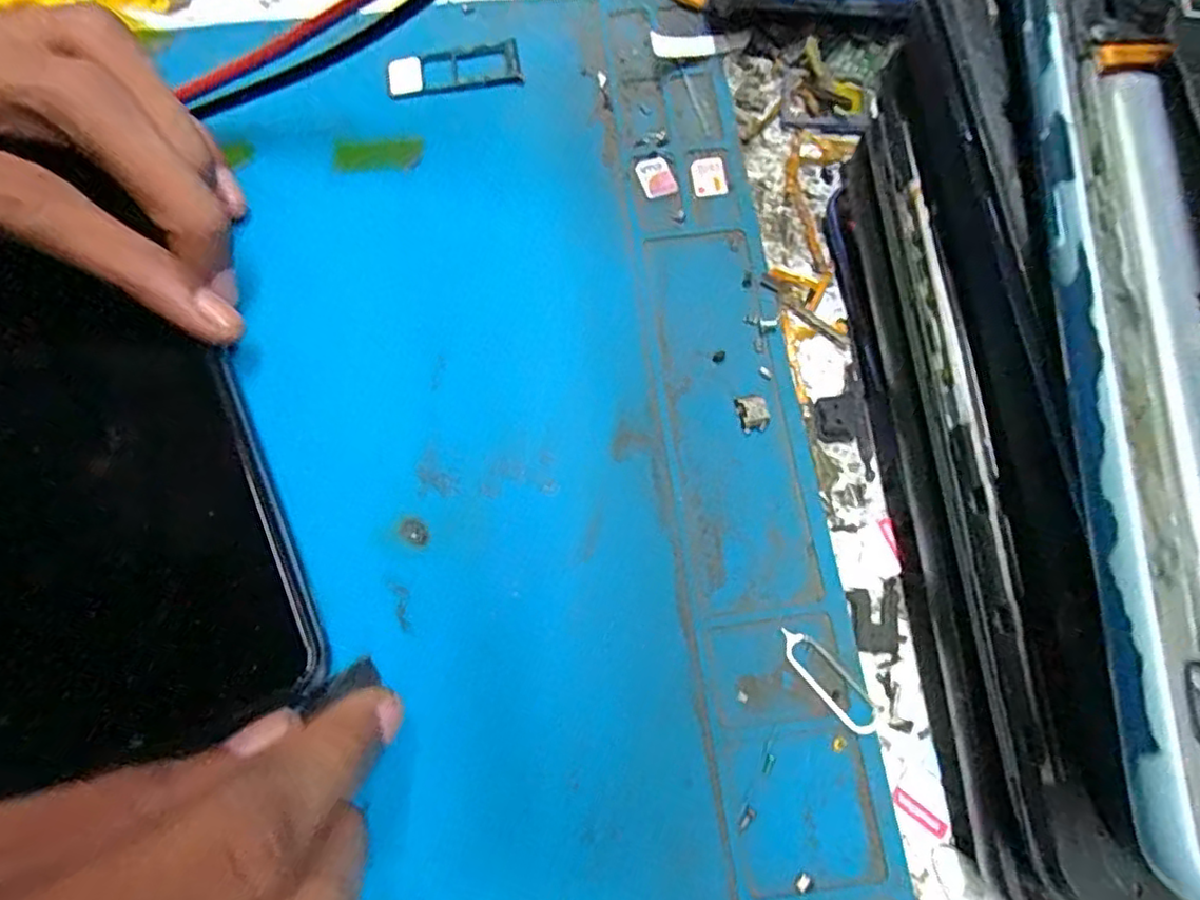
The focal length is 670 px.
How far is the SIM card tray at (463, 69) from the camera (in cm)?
19.8
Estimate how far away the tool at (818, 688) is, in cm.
14.1
